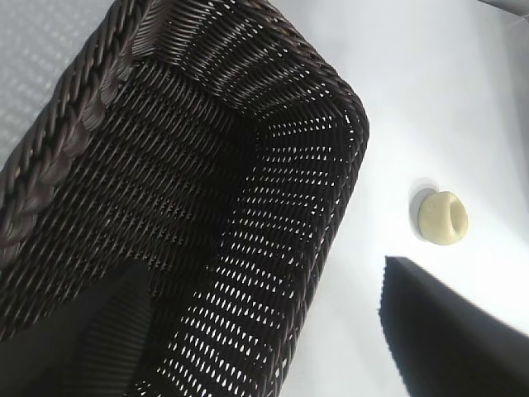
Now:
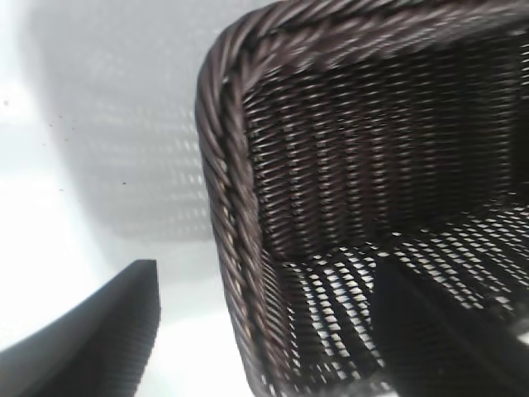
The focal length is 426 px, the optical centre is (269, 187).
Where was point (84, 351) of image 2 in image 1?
on the gripper
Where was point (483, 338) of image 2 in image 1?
on the gripper
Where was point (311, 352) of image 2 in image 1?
out of view
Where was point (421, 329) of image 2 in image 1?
on the gripper
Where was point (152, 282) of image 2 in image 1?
on the gripper
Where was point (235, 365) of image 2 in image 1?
out of view
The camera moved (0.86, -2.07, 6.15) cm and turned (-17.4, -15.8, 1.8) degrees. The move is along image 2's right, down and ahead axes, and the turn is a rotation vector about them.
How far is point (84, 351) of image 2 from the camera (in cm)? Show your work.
In image 1: it moves with the camera, so can't triangulate
Depth by eye ~ 7.1 cm
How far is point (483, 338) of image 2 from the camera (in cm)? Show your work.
In image 1: it moves with the camera, so can't triangulate
Depth by eye ~ 8.1 cm
